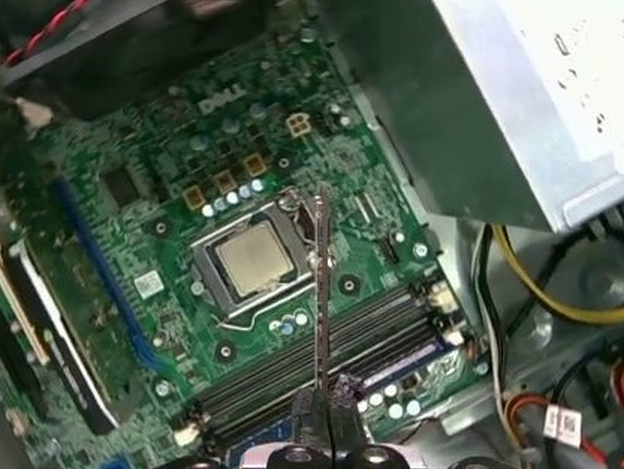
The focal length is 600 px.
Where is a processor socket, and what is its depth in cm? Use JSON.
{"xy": [252, 264], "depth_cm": 31.6}
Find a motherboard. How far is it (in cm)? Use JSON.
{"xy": [118, 259], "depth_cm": 31.9}
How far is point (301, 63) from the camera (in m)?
0.323
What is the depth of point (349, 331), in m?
0.317
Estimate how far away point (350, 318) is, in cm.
31.7
